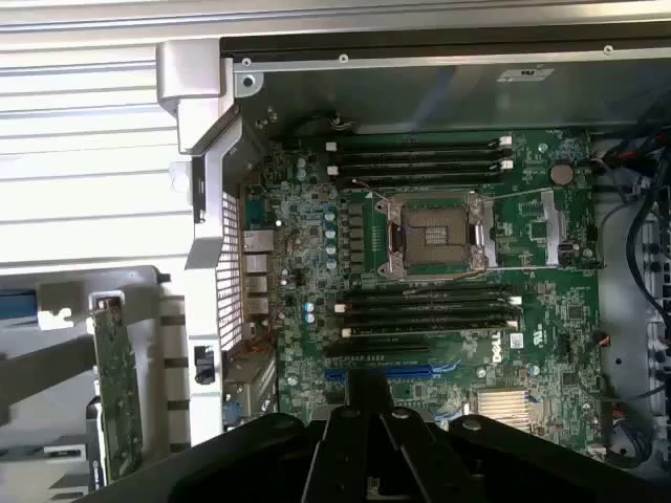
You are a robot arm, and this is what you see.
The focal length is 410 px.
When you look at this photo, can you tell me which of the two, the spot at x=438, y=263 or the spot at x=210, y=104, is positioned farther away from the camera that took it?
the spot at x=438, y=263
Could you check if the spot at x=310, y=99 is closer to the camera than 0.6 meters?
yep
I'd like the distance from the camera to the spot at x=416, y=224.
about 0.356 meters
Determine the distance from the spot at x=310, y=99 to the spot at x=438, y=263.
about 0.175 meters
i need the depth for the spot at x=429, y=320
about 0.355 meters
Give the depth of the spot at x=608, y=215 relative to the camera.
about 0.364 meters
Is distance camera to the spot at x=52, y=482 smaller than 0.8 meters?
yep
